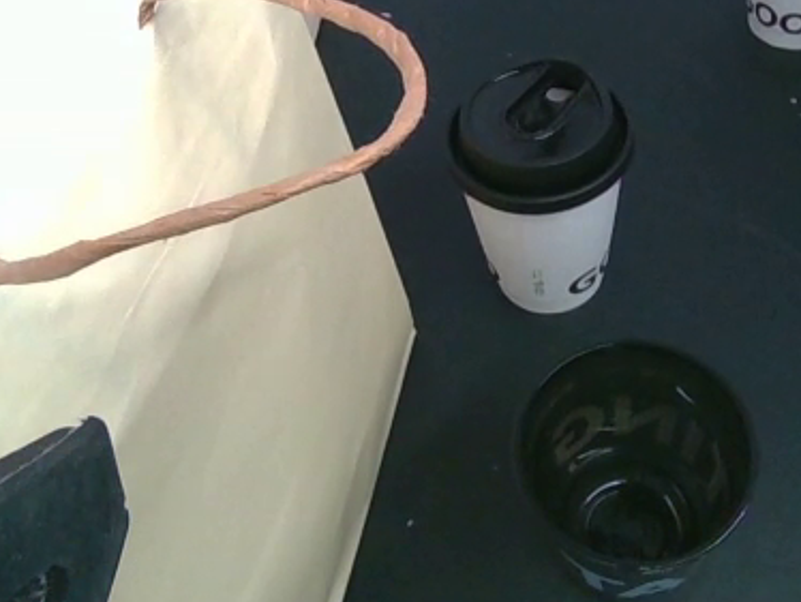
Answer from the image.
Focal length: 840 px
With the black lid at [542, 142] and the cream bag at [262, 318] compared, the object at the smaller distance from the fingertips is the cream bag.
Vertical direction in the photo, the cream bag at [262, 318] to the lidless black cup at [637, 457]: down.
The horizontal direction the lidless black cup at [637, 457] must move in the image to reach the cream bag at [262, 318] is left.
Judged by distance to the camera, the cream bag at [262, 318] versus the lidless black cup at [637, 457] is closer.
